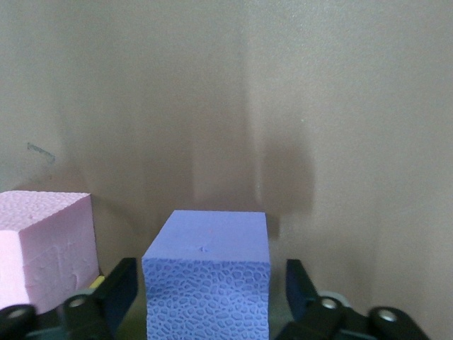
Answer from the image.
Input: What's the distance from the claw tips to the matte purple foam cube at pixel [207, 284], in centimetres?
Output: Looks like 4.3 centimetres.
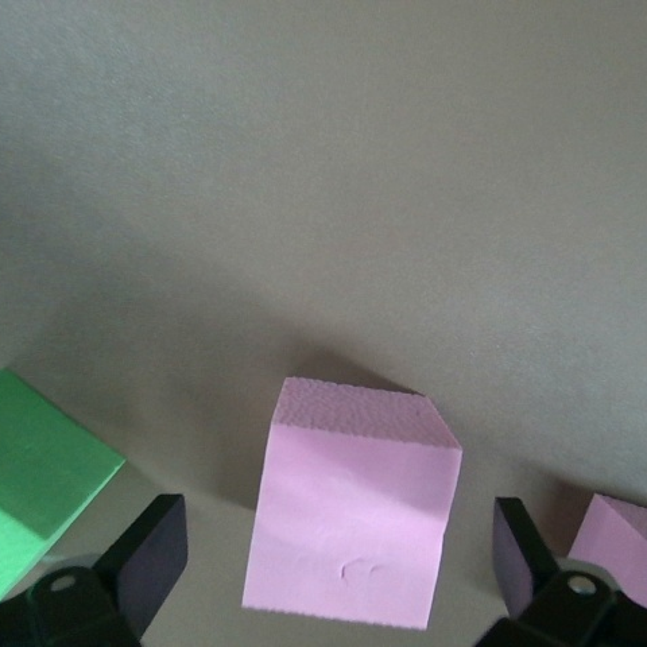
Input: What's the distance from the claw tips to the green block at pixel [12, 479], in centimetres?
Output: Looks like 10.4 centimetres.
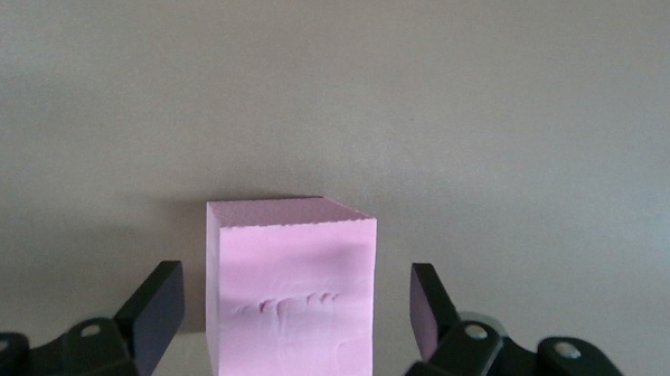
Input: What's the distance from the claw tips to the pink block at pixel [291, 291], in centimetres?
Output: Looks like 0.6 centimetres.
